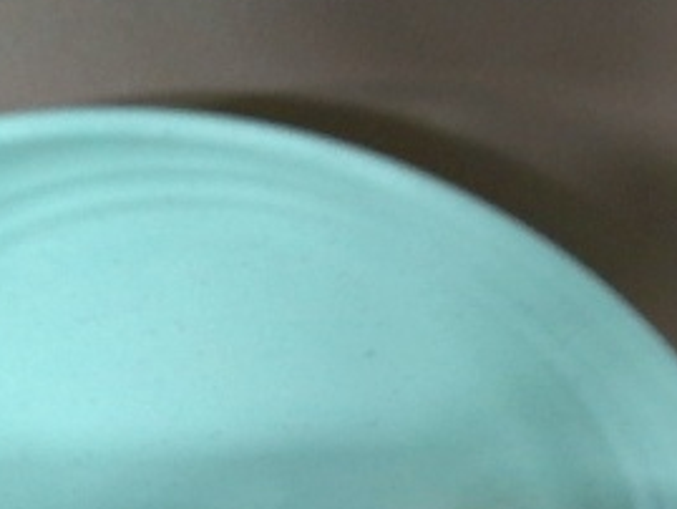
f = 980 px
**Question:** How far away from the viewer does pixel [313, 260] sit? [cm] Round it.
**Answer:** 16 cm

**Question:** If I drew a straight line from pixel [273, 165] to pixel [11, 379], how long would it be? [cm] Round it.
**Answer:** 7 cm

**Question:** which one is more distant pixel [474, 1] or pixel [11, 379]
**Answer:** pixel [11, 379]

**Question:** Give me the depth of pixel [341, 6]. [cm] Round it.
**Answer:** 15 cm

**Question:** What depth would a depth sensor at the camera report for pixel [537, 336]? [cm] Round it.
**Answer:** 16 cm

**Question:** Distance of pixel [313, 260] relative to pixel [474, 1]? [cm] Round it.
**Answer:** 5 cm

